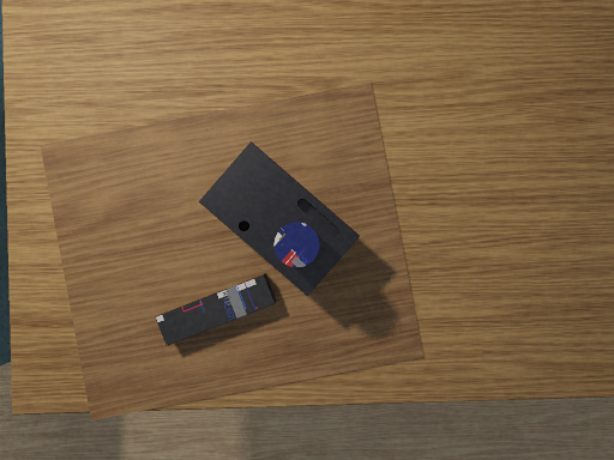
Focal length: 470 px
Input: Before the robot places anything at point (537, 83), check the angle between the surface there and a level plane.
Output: 0 deg
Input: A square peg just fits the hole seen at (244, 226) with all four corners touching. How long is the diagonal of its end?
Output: 1 cm
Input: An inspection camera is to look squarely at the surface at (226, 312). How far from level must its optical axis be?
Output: 90 deg
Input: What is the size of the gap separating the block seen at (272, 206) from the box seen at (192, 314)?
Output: 2 cm
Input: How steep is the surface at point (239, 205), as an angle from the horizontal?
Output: 0 deg
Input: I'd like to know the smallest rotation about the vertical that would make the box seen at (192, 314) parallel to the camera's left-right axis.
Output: 21 deg
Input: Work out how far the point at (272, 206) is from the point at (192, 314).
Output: 16 cm
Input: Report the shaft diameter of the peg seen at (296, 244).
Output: 4 cm
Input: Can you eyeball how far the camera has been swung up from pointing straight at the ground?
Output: 0 deg
